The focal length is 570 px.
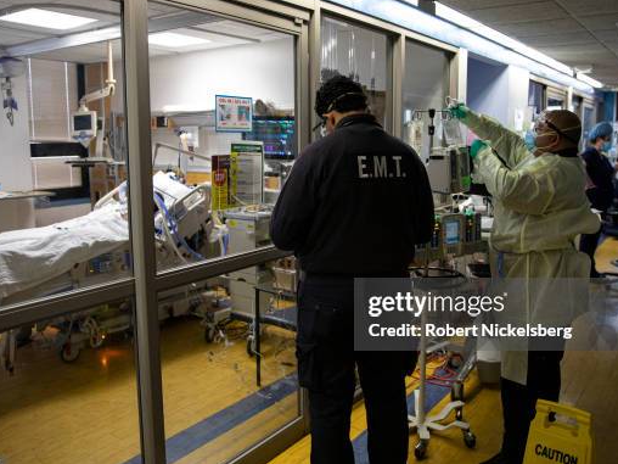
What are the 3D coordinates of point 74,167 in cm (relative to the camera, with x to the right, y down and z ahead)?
(-112, -31, 269)

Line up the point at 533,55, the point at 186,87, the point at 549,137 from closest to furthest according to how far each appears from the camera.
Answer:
1. the point at 549,137
2. the point at 186,87
3. the point at 533,55

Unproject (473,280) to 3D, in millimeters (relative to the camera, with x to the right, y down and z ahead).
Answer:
(1070, 316, 3773)

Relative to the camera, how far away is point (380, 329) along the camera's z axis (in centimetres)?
207

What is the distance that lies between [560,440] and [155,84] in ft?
6.71

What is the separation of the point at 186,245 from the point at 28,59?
4.35 ft

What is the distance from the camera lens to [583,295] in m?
2.62

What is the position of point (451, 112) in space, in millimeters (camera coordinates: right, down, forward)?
(732, -612, 2972)

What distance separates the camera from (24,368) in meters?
3.13

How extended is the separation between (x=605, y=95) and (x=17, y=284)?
12.5 metres

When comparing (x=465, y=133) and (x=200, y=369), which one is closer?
(x=200, y=369)

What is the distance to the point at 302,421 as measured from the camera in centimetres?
291

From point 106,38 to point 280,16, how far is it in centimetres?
75

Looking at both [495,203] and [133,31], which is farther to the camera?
[495,203]

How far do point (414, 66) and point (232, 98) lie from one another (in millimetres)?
2419

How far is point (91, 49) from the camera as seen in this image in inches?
99.9

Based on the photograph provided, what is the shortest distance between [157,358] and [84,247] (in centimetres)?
112

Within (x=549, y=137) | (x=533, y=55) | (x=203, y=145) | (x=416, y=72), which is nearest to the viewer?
(x=549, y=137)

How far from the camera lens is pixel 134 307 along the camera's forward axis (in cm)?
205

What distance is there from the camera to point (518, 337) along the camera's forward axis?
260cm

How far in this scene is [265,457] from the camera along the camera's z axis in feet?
8.75

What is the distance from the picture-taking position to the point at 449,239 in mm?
3180

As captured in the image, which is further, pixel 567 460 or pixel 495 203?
pixel 495 203
